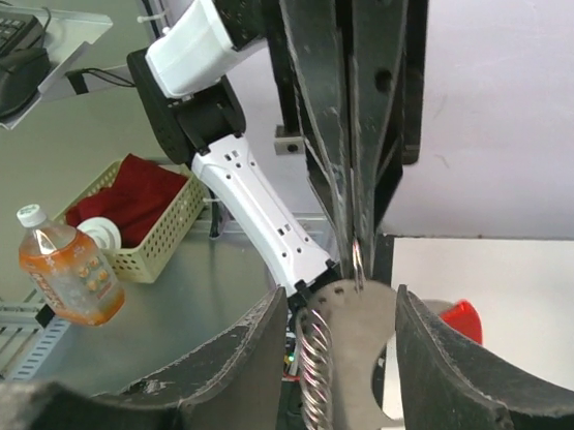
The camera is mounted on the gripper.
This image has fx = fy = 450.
Prompt: How much does the orange bottle at pixel (62, 260) measure along its longest side? Report lengths in millimetres. A rough figure will do. Format: JSON
Response: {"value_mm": 197}

Prompt: How wide is the orange bottle at pixel (62, 260) from the gripper's point of view? Report lengths in millimetres. A rough figure will do. Format: JSON
Response: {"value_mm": 93}

